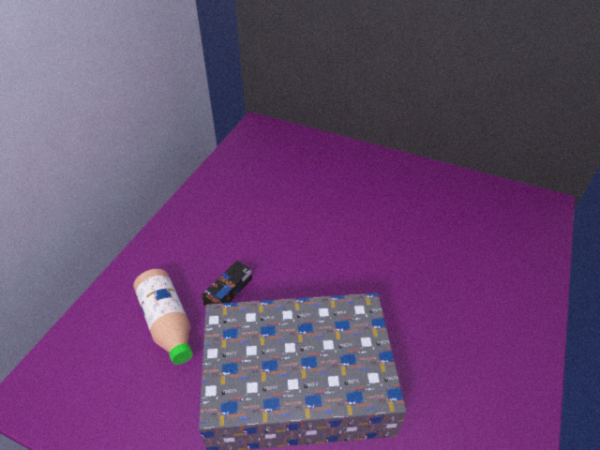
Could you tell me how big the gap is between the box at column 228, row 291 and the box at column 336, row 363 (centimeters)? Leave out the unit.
3.5
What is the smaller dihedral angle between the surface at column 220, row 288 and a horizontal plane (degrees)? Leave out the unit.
0
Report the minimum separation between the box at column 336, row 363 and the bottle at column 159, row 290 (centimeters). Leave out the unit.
2.4
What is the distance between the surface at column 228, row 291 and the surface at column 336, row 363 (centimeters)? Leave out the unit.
22.6
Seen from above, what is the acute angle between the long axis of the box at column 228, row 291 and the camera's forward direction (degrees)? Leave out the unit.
35
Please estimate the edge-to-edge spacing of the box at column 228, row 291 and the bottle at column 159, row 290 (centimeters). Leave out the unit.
3.3
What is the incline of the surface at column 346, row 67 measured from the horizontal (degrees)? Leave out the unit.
90
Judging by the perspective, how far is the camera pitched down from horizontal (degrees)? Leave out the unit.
46
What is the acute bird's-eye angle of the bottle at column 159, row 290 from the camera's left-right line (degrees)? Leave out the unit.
62
